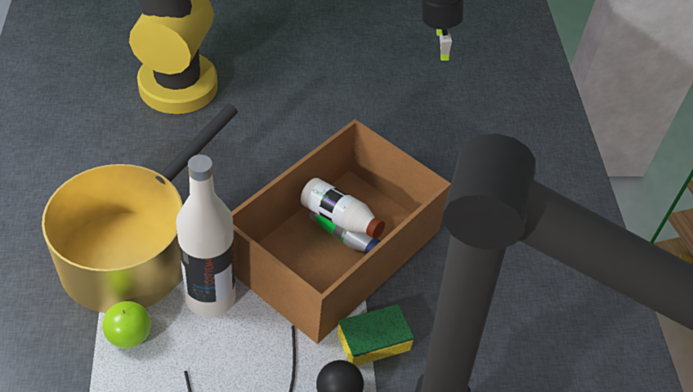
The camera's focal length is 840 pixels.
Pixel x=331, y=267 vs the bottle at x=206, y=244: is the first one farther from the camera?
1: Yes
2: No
1
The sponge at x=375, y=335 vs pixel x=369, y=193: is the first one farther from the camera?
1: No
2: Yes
1
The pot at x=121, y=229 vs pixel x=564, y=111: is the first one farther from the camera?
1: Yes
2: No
2
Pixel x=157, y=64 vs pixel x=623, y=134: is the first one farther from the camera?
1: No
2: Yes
1
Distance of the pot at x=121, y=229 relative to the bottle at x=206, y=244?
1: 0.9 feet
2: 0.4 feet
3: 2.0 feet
1
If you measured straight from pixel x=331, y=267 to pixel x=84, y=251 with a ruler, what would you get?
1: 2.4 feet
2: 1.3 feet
2
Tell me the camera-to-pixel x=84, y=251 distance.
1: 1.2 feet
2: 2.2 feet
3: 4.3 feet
3
